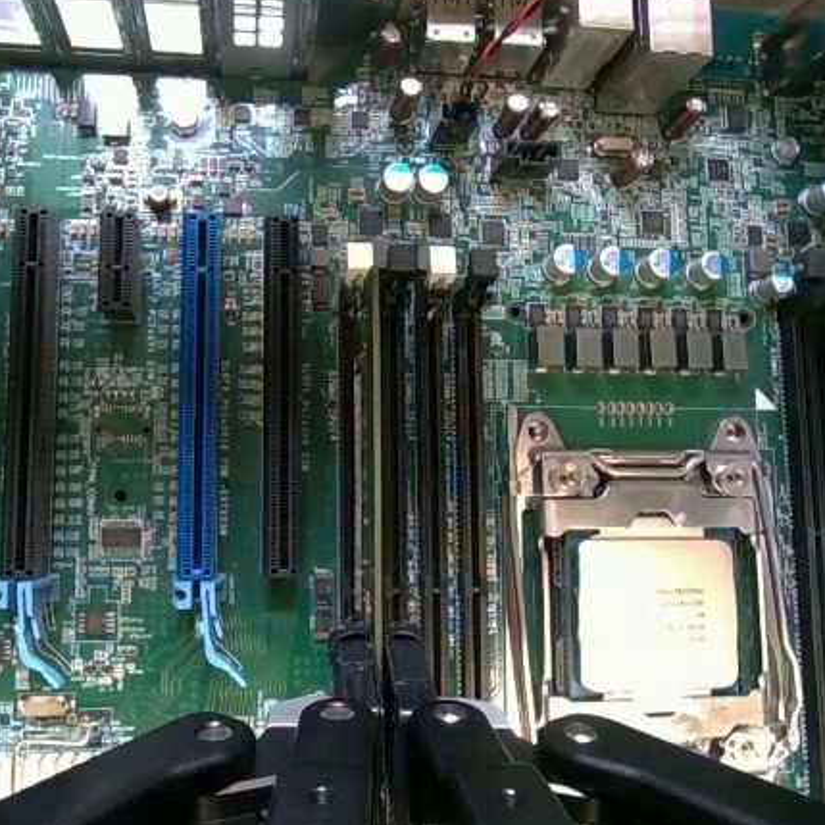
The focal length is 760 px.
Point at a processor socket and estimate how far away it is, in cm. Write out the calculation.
Location: (658, 608)
Opposite edges: (510, 589), (783, 597)
Apparent size = sqrt((783 - 510)**2 + (597 - 589)**2) = 273 px
Real size ~ 7.4 cm
Depth = focal length * real size / apparent size = 760 * 7.4 / 273 = 20.6 cm
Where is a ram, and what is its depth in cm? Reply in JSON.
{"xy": [379, 474], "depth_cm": 19.0}
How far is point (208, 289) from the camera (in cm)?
18.9
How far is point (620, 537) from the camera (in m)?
0.19
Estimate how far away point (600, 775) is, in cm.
9.8
